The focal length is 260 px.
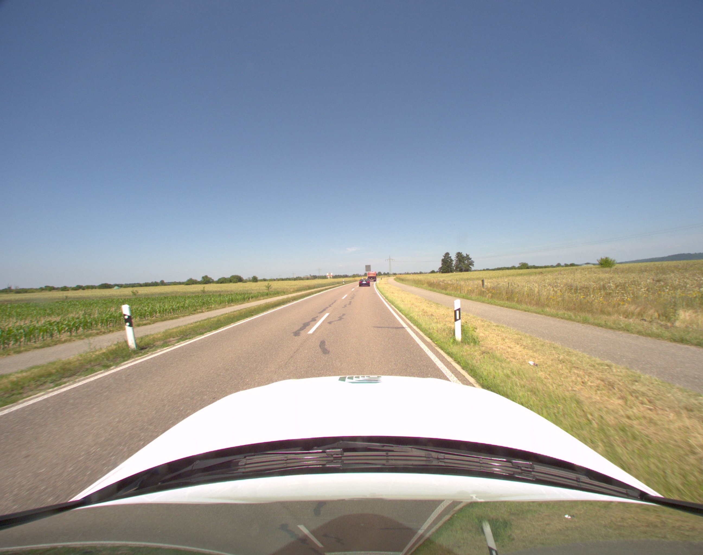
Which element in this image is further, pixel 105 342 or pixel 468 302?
pixel 468 302

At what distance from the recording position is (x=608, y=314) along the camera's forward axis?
32.0 feet

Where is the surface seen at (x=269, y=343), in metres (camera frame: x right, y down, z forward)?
(-2.05, 1.58, 6.25)

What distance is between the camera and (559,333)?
782 centimetres

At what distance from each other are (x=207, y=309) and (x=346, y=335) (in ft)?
49.1

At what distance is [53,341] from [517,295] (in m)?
21.1

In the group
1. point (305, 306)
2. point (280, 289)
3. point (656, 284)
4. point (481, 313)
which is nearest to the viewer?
point (481, 313)

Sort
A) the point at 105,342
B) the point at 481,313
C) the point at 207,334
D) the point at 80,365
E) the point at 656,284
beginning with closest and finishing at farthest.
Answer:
1. the point at 80,365
2. the point at 207,334
3. the point at 105,342
4. the point at 481,313
5. the point at 656,284

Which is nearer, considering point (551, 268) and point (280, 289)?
point (280, 289)

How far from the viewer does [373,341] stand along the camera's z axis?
20.8 feet

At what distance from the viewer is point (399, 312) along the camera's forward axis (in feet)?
37.1

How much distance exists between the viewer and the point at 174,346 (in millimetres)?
6052

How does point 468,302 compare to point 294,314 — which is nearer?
point 294,314

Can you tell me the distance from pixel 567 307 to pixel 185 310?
21.1 metres

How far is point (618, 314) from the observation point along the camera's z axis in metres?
9.52

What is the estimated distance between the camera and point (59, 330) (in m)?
10.0

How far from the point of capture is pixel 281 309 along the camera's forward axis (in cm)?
1310

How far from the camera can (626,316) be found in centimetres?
923

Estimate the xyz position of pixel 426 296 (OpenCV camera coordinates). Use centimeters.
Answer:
(617, 178, 2313)

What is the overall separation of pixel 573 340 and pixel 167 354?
32.3 feet

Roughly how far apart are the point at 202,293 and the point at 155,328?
1519 inches

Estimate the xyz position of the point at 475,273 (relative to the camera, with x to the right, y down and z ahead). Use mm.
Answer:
(26949, -608, 59338)

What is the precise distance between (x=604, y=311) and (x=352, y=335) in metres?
9.95
